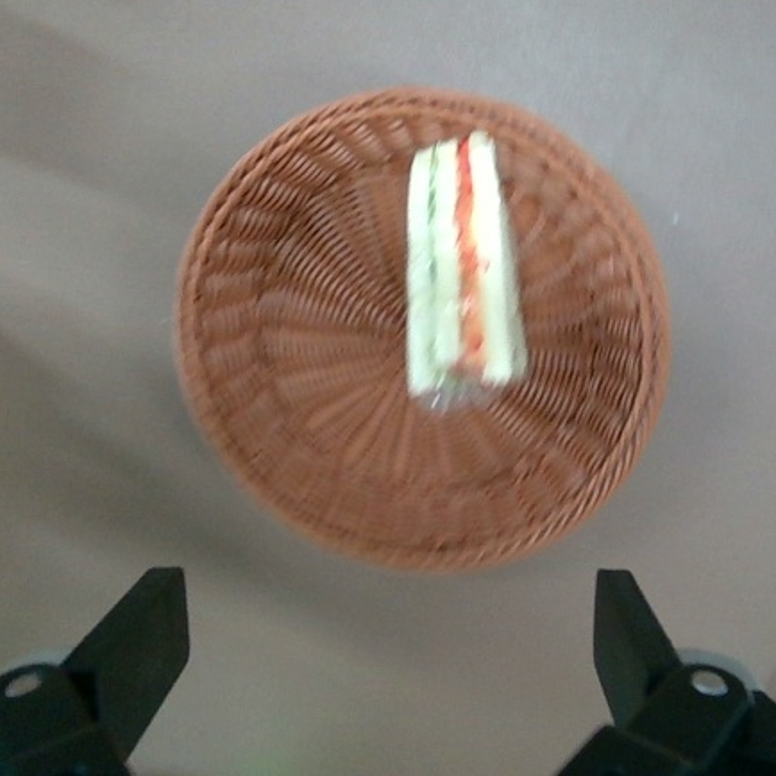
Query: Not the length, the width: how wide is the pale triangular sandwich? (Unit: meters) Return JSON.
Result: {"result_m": 0.055}
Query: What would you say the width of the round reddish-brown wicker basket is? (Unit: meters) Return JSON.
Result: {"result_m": 0.289}
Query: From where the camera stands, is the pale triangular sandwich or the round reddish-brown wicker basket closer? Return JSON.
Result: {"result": "pale triangular sandwich"}
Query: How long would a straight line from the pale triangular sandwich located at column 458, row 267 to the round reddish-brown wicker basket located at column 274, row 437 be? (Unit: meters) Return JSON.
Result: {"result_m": 0.193}
